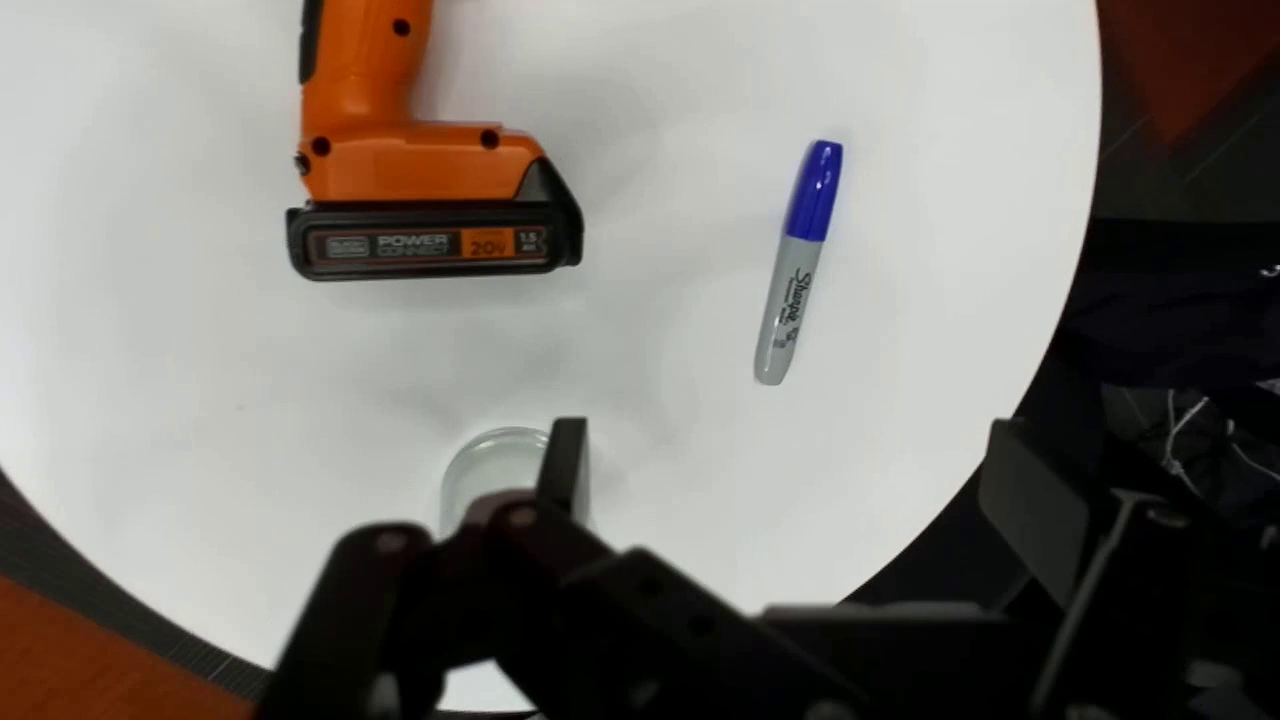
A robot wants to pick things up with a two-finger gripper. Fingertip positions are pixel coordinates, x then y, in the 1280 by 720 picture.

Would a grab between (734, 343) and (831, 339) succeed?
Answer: No

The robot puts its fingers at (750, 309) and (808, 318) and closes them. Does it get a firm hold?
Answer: Yes

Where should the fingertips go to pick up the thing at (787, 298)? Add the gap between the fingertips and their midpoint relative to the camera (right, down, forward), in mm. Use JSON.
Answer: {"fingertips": [[757, 264], [825, 270]], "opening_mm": 40, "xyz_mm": [79, -51, 398]}

